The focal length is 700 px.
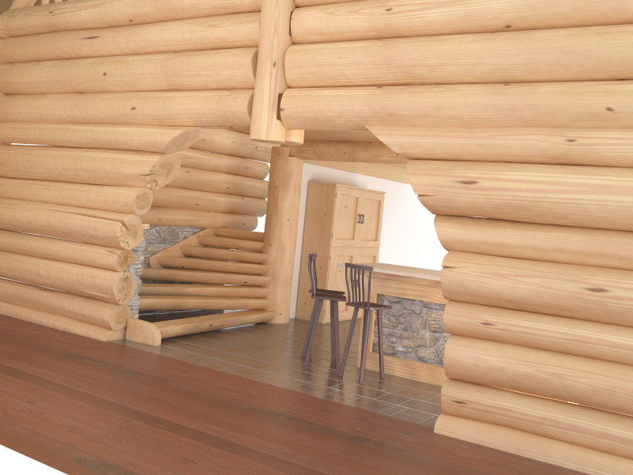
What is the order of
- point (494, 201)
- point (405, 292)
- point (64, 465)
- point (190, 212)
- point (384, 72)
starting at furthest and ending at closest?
1. point (190, 212)
2. point (405, 292)
3. point (384, 72)
4. point (494, 201)
5. point (64, 465)

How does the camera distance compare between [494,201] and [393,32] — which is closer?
[494,201]

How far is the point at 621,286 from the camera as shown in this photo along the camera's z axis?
5.62 meters

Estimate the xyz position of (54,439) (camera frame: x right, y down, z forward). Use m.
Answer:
(-1.93, 1.49, 5.21)

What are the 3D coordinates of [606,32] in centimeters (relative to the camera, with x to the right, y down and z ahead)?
(239, -169, 575)

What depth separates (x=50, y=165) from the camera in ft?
31.6

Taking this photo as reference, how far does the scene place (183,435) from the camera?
5.60 meters

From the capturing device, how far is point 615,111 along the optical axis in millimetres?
5680

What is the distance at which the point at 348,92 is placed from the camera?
7.08 meters

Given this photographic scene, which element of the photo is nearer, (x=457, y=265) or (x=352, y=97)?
(x=457, y=265)

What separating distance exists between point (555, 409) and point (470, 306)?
1.11m

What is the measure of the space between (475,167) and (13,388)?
4660mm

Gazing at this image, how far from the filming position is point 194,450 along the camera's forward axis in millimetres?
5277

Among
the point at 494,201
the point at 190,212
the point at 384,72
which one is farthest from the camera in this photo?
the point at 190,212

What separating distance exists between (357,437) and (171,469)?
5.74ft

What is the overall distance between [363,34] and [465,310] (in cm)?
297

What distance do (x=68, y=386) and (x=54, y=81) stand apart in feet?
15.8

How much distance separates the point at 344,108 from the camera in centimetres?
705

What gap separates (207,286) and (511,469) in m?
6.35

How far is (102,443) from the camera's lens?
523cm

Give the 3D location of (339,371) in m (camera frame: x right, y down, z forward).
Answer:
(0.27, 1.56, 8.20)

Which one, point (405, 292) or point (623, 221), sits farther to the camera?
point (405, 292)

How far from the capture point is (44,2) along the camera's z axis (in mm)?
10102
